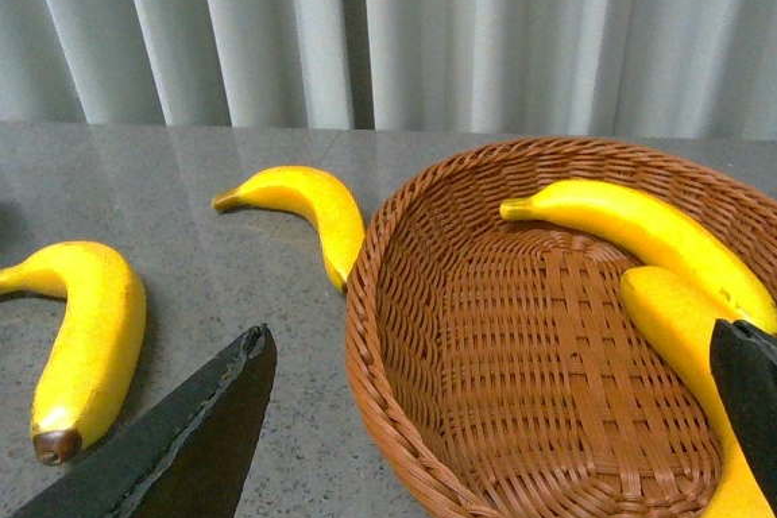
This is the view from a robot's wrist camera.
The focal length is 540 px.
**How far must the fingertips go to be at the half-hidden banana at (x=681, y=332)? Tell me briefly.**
About 8.3 in straight-line.

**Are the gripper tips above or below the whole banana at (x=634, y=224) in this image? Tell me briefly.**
In the image, the gripper tips are below the whole banana at (x=634, y=224).

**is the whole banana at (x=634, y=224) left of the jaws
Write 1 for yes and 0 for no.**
0

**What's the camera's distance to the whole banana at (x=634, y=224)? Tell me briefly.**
Depth: 14.2 in.

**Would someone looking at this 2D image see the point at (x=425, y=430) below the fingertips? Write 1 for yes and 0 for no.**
1.

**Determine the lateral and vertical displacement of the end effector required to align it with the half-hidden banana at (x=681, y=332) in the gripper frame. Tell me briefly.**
Move 4.7 in to the right and 4.6 in down.

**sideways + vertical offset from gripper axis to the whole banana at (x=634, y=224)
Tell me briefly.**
It's 5.0 in to the right and 4.6 in down.

